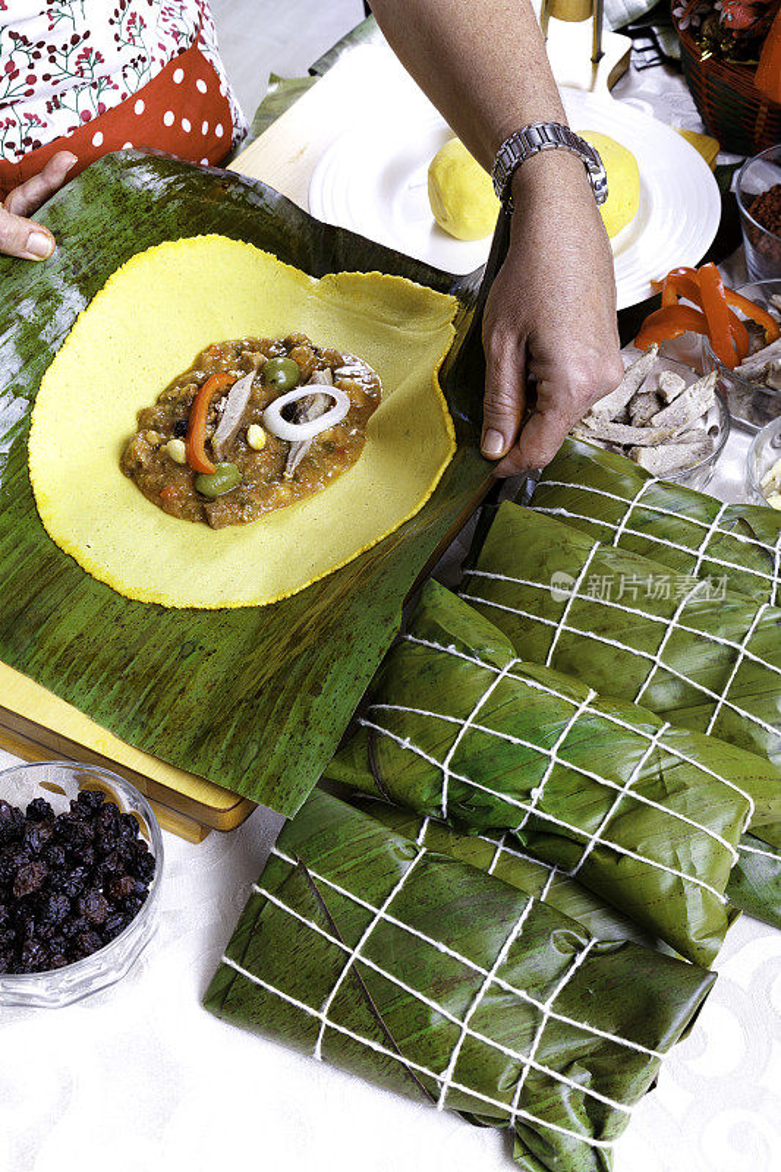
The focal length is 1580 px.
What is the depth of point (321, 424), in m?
0.985
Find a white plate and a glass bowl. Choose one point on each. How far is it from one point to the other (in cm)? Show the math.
White plate: at (406, 221), depth ≈ 109.4 cm
Glass bowl: at (708, 425), depth ≈ 93.9 cm
Difference in the image plane ≈ 23.6 cm
Depth difference = 109.4 - 93.9 = 15.5 cm
Total distance = sqrt(difference in the image plane^2 + depth difference^2) = sqrt(23.6^2 + 15.5^2) = 28.2 cm
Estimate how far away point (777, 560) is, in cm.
87.5
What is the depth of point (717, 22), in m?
1.048
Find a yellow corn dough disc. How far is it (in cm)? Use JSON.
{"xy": [164, 347], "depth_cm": 103.5}
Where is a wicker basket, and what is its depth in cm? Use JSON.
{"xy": [730, 101], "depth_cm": 108.7}
